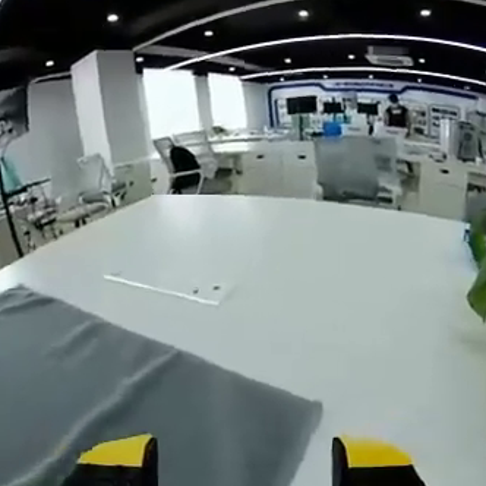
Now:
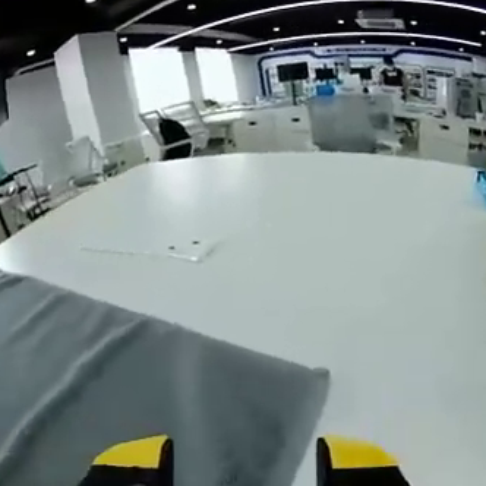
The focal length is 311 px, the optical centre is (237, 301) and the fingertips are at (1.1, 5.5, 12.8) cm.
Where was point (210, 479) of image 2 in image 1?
out of view
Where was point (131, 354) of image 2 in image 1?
[168, 381]
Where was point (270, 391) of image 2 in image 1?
[276, 417]
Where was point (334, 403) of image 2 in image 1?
[325, 428]
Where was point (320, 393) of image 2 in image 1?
[314, 421]
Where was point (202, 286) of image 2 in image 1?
[223, 327]
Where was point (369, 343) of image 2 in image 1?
[353, 384]
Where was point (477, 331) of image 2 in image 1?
[440, 378]
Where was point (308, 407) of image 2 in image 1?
[303, 433]
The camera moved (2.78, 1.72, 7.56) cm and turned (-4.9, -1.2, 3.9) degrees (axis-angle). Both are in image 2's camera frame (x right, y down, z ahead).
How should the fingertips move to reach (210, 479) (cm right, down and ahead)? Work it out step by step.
Same point in image 1: out of view, so can't triangulate
Depth by eye ≈ 16.2 cm
Right of the camera ≈ -1.6 cm
Down from the camera ≈ 10.5 cm
From the fingertips = (right, down, depth) − fingertips = (-1.6, 10.5, 16.2) − (1.1, 5.5, 12.8) = (-2.7, 5.0, 3.4) cm
If I closed now, would that point be between the fingertips? no
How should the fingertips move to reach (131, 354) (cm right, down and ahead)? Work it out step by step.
Same point in image 1: (168, 381)
Lens distortion: small
Without the rotation = (168, 381) rotated by (4.9, 1.2, -3.9) degrees = (181, 357)
Shift in x = 181 − 131 = 50 px
Pixels from centre = 181 − 237 = -56 px
Depth = (focal length × move right − pixels from centre × move ahead) ÷ shift = (311 × 2.78 − (-56) × 7.56) ÷ 50 = (864.58 − (-423.36)) ÷ 50 = 1287.94 ÷ 50 = 25.8 cm
Right of the camera ≈ -9.3 cm
Down from the camera ≈ 4.6 cm
From the fingertips = (right, down, depth) − fingertips = (-9.3, 4.6, 25.8) − (1.1, 5.5, 12.8) = (-10.4, -0.9, 13.0) cm
If I closed now, would that point be between the fingertips? no
